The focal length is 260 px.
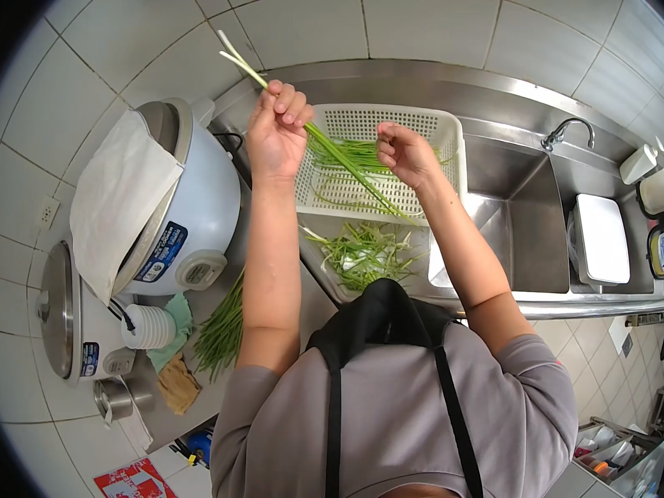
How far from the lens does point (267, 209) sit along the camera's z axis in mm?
291

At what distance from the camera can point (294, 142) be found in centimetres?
27.7

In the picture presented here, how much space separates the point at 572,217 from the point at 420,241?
82.6 centimetres

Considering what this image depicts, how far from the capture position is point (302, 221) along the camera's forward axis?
630 millimetres

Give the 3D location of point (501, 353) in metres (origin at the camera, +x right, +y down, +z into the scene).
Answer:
(0.195, 0.122, 0.229)

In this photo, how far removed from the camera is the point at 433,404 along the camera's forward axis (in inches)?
7.36

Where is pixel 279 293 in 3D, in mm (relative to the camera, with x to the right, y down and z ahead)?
(-68, 57, 321)

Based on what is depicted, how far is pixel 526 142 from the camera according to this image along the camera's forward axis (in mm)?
551

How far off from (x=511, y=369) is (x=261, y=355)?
29.4cm

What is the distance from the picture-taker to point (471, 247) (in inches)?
12.63

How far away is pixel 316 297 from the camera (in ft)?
1.743

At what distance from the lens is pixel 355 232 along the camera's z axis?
567mm

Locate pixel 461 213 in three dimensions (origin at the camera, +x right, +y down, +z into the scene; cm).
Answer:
(18.3, -5.1, 32.7)

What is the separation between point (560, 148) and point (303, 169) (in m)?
0.795

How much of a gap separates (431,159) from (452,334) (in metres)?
0.234

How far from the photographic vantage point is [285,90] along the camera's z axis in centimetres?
23.3

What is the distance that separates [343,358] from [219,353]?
38.9cm

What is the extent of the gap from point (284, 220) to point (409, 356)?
211mm
